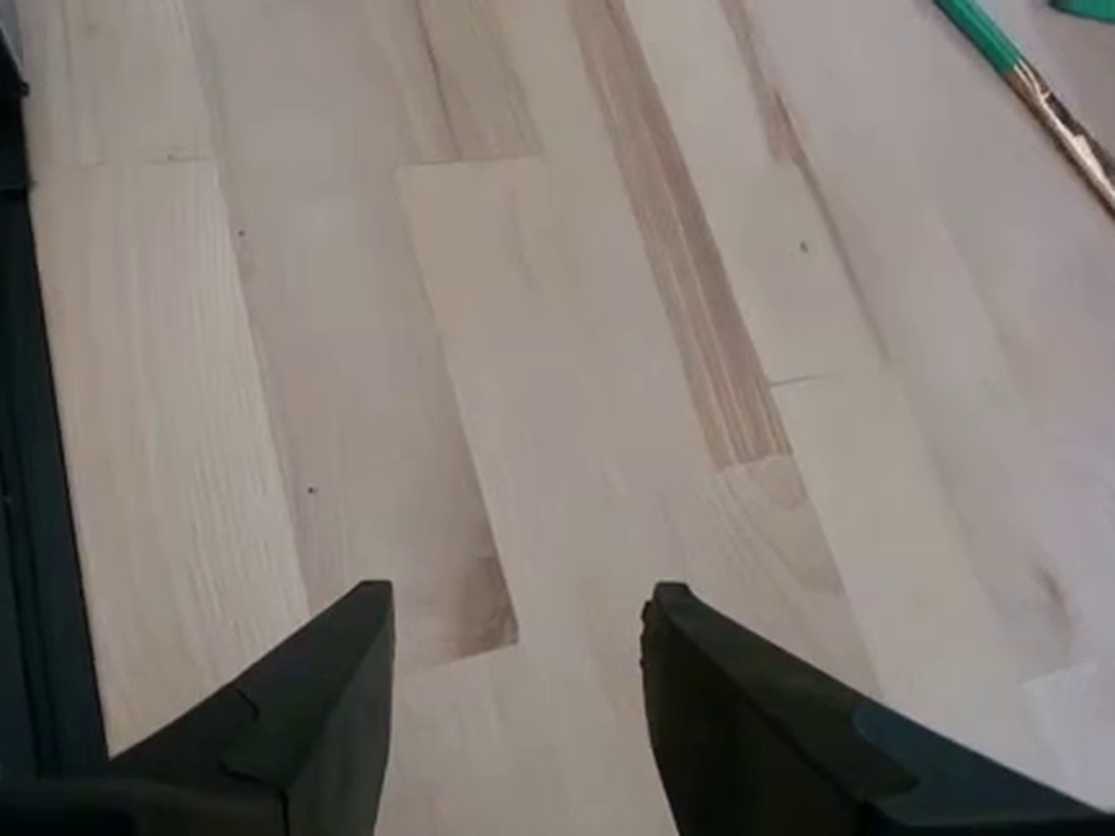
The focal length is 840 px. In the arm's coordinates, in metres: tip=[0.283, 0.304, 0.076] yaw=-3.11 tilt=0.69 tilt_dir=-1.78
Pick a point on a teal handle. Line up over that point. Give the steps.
Teal handle: pixel (994, 50)
Where the gripper would land: (411, 662)
Offset right in the picture ~ 0.218 m
Offset up in the picture ~ 0.228 m
Picture right, in the arm's axes = (cos(yaw), sin(yaw)) = (cos(-3.11), sin(-3.11)) = (-1.000, -0.032)
Picture up, in the arm's axes = (-sin(yaw), cos(yaw)) = (0.032, -1.000)
Move = offset right * picture right + offset up * picture up = 0.218 * (-1.000, -0.032) + 0.228 * (0.032, -1.000) = (-0.211, -0.235) m
New position = tip + move = (0.283, 0.304) + (-0.211, -0.235) = (0.072, 0.069) m
Length of the move = sqrt((-0.211)**2 + (-0.235)**2) = 0.316 m
Lined up before the move (within 0.02 m)? 0.316 >= 0.02, so no
